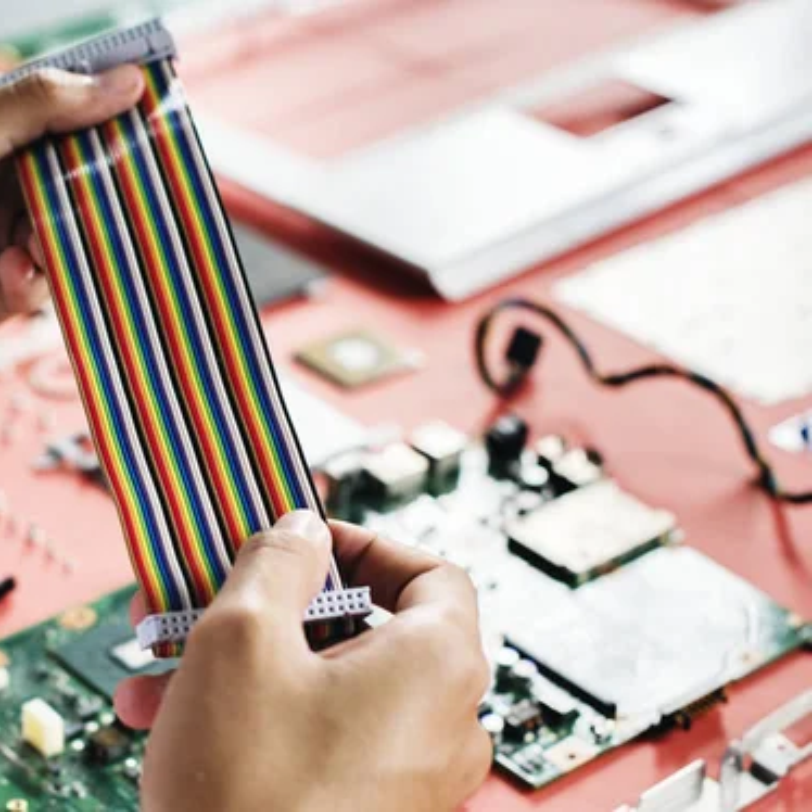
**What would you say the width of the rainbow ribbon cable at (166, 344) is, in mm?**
The breadth of the rainbow ribbon cable at (166, 344) is about 51 mm.

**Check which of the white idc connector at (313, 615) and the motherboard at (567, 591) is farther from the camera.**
Depth comparison of the white idc connector at (313, 615) and the motherboard at (567, 591): the farther is the motherboard.

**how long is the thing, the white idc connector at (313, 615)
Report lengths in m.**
At full length, the white idc connector at (313, 615) measures close to 0.061 m.

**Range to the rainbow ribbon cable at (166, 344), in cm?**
The camera is separated from the rainbow ribbon cable at (166, 344) by 69.3 cm.

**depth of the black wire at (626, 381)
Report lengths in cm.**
Measured from the camera, the black wire at (626, 381) is 87.7 cm away.

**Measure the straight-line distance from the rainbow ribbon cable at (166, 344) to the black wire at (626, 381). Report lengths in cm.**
The distance separating the rainbow ribbon cable at (166, 344) and the black wire at (626, 381) is roughly 24.2 cm.

